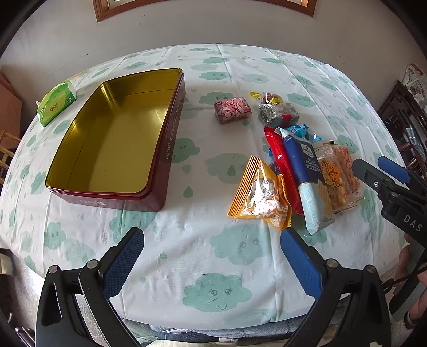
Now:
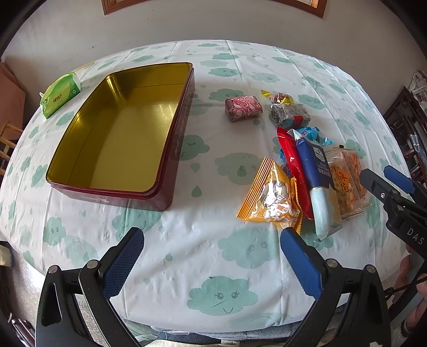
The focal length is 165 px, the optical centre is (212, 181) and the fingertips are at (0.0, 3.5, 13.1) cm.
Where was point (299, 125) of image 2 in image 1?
[288, 123]
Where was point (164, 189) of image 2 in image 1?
[156, 190]
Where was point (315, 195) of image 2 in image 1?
[304, 191]
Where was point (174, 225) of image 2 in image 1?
[167, 225]
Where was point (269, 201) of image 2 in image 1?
[257, 198]
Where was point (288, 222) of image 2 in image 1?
[277, 218]
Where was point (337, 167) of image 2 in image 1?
[327, 162]
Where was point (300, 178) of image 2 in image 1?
[289, 174]
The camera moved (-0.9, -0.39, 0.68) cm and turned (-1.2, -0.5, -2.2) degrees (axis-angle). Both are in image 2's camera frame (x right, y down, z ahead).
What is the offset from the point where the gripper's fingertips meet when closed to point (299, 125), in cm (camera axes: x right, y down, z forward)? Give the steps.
Match in image 1: (288, 123)
Lens distortion: too large to triangulate
Depth by eye ≈ 21.5 cm
Right of the camera ≈ 13.2 cm
Down from the camera ≈ -8.6 cm
From the fingertips = (right, down, depth) − fingertips = (13.2, -8.6, 21.5) − (0.0, 3.5, 13.1) = (13.2, -12.1, 8.4) cm
Between the fingers? no
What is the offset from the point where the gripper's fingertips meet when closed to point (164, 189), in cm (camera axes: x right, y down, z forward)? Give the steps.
Match in image 1: (156, 190)
Lens distortion: small
Without the rotation = (156, 190) rotated by (1.2, 0.5, 2.2) degrees = (157, 184)
Disparity in x = 157 − 164 = -7 px, too small to triangulate
Depth by eye ≈ 14.4 cm
Right of the camera = (x − centre x) × depth ÷ focal length = (164 − 212) × 14.4 ÷ 165 = -4.2 cm
Down from the camera = (y − centre y) × depth ÷ focal length = (189 − 181) × 14.4 ÷ 165 = 0.7 cm
From the fingertips = (right, down, depth) − fingertips = (-4.2, 0.7, 14.4) − (0.0, 3.5, 13.1) = (-4.2, -2.8, 1.3) cm
Between the fingers? no
